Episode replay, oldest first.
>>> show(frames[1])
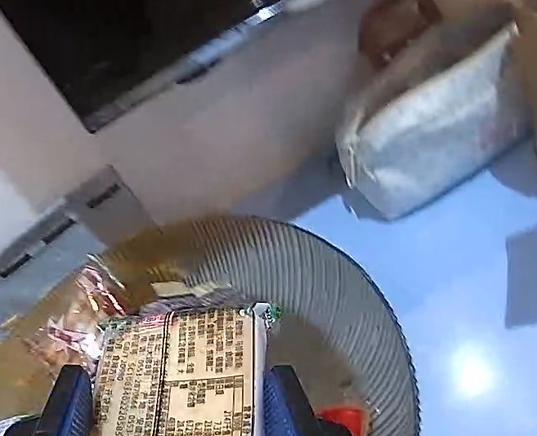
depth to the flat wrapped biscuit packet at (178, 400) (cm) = 11.2
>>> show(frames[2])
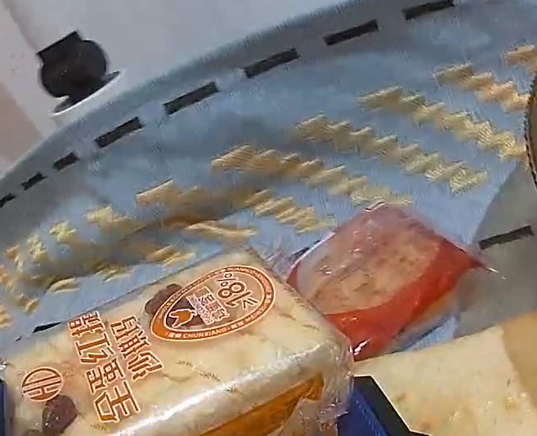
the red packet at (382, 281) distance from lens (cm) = 18.0
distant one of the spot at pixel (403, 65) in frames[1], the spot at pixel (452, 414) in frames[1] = spot at pixel (403, 65) in frames[1]
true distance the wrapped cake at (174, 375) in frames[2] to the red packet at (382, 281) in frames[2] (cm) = 10.1
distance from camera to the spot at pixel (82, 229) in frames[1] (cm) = 32.9
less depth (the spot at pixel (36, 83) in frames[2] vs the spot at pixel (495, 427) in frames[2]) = spot at pixel (495, 427) in frames[2]
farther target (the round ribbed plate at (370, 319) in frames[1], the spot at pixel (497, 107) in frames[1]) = spot at pixel (497, 107) in frames[1]
